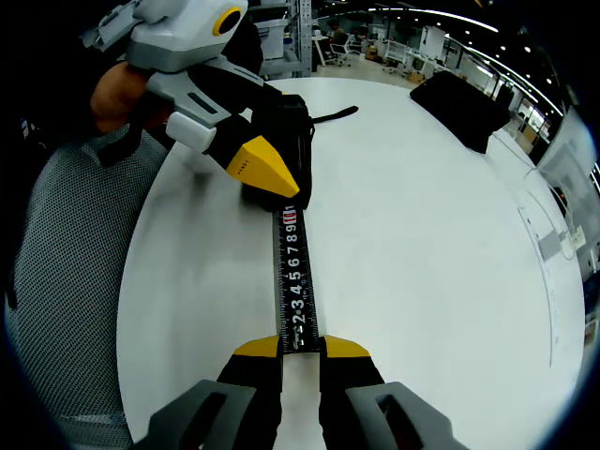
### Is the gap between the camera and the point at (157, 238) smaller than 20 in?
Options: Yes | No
Yes

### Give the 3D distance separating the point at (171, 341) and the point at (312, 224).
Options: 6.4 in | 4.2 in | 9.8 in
6.4 in

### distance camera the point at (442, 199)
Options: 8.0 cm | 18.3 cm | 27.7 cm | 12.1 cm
18.3 cm

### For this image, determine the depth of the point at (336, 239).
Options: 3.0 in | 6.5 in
6.5 in

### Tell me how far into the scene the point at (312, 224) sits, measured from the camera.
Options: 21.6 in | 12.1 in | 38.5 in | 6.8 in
6.8 in

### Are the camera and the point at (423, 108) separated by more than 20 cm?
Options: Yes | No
Yes

